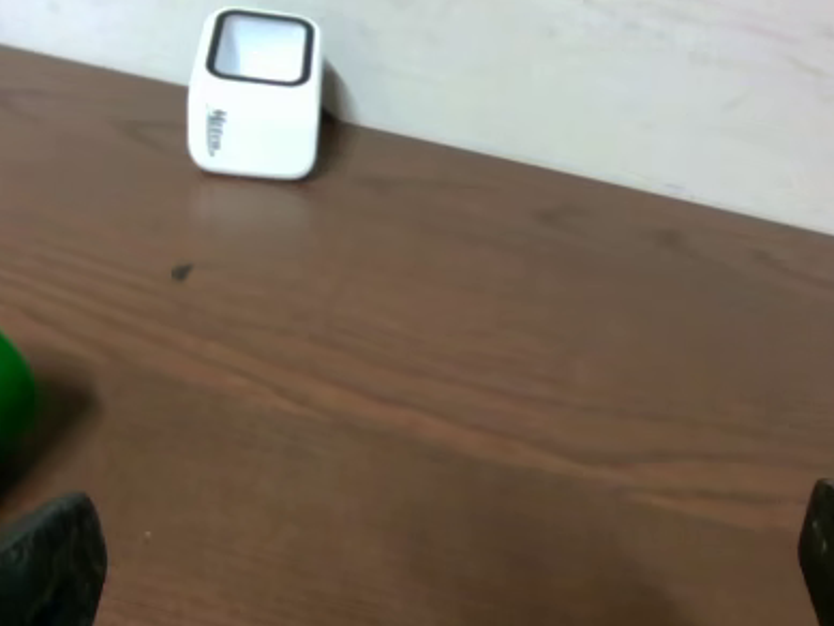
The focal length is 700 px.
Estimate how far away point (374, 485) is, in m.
0.290
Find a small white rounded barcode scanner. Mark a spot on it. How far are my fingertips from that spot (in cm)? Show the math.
Where the fingertips would meet: pixel (438, 552), depth ≈ 9.5 cm
Small white rounded barcode scanner: pixel (258, 63), depth ≈ 49.3 cm
Forward = object depth − fingertip depth = 49.3 − 9.5 = 39.8 cm
Right of the fingertips ≈ -12.9 cm
Down from the fingertips ≈ -20.1 cm
Total distance = √(forward² + right² + down²) = √(39.8² + (-12.9)² + (-20.1)²) = 46.4 cm
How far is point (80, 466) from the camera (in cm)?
27.4
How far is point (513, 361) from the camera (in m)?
0.371
